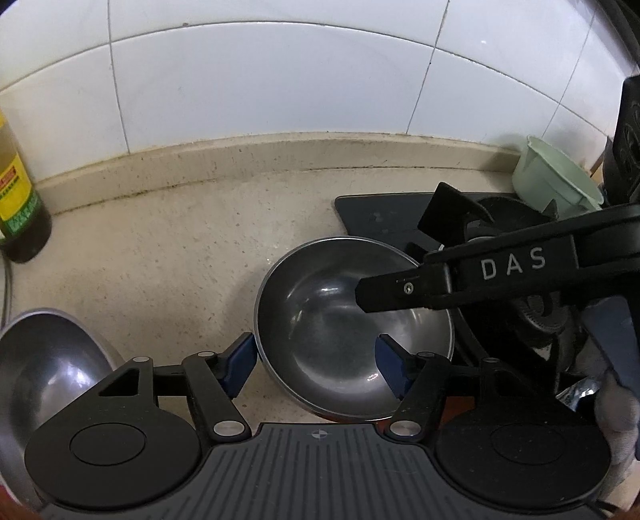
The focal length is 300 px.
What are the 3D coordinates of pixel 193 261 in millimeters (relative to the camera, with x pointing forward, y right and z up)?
(227, -102, 9)

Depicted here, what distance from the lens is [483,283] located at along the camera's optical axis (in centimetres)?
9.4

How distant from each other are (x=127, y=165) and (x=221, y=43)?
146 mm

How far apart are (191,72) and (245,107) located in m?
0.07

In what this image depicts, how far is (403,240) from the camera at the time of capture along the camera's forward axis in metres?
0.27

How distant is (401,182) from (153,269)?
0.926 feet

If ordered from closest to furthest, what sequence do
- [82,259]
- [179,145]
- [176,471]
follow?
1. [176,471]
2. [82,259]
3. [179,145]

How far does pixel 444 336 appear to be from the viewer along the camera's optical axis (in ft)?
0.48

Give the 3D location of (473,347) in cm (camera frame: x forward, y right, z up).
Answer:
(18.6, 10.9, -5.3)

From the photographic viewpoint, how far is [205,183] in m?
0.28

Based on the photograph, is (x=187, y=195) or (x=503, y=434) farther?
(x=187, y=195)

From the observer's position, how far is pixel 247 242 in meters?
0.25

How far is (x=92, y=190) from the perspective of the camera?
236 mm

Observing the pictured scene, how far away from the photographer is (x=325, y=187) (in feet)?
1.00

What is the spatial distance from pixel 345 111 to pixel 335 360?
10.10 inches

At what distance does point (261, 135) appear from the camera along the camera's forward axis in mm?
282

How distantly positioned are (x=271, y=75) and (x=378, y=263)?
202 mm

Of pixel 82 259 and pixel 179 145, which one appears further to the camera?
pixel 179 145

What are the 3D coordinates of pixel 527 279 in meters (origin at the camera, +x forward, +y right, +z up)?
(0.080, 0.067, -0.003)

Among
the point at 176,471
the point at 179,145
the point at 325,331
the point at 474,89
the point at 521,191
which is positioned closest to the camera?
the point at 176,471

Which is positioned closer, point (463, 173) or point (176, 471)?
point (176, 471)

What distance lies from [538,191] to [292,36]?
0.35 metres

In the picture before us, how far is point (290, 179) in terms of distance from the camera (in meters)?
0.30
